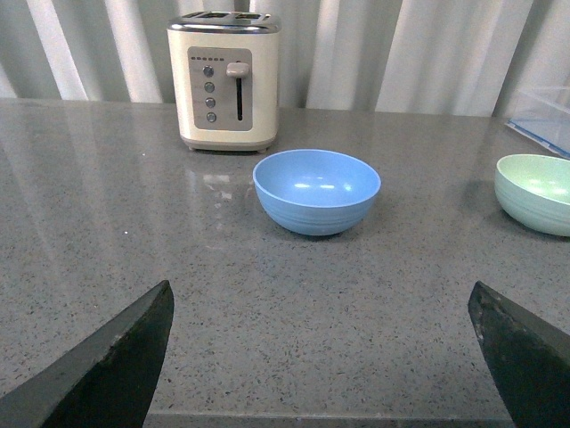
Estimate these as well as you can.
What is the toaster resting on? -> The speckled grey countertop
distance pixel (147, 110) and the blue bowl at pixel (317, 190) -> 48.0 centimetres
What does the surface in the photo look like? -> It is a smooth, speckled grey countertop.
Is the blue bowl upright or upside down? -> The blue bowl is upright.
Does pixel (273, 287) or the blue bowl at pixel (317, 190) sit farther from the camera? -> It would be the blue bowl at pixel (317, 190).
